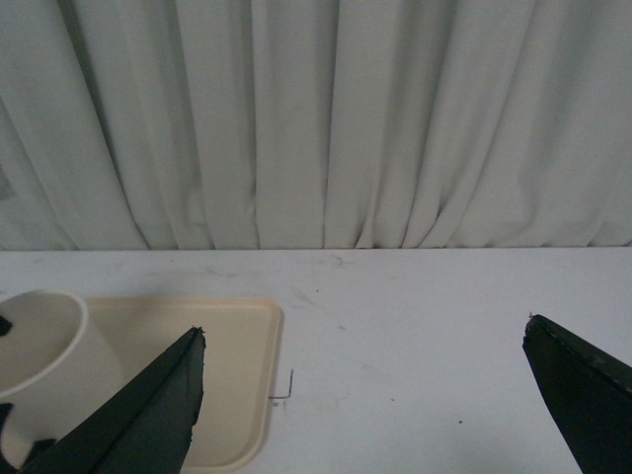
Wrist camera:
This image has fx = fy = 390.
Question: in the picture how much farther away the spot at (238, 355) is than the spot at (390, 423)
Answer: 71 millimetres.

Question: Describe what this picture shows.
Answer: A gripper's dark fingers reach over a white marked tabletop with a white cup and a beige tray on the left, in front of a pale curtain.

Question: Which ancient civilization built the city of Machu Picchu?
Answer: Machu Picchu was built by the Inca civilization.

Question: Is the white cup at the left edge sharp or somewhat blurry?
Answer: Somewhat blurry

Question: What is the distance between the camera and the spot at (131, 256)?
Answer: 616 millimetres.

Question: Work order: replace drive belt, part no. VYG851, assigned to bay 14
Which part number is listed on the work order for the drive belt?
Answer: The part number listed is VYG851.

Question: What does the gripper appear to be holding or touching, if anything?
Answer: A white cup, at the left finger

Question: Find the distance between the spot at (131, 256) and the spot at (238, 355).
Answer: 290 millimetres.

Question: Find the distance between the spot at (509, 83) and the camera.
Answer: 455 millimetres.

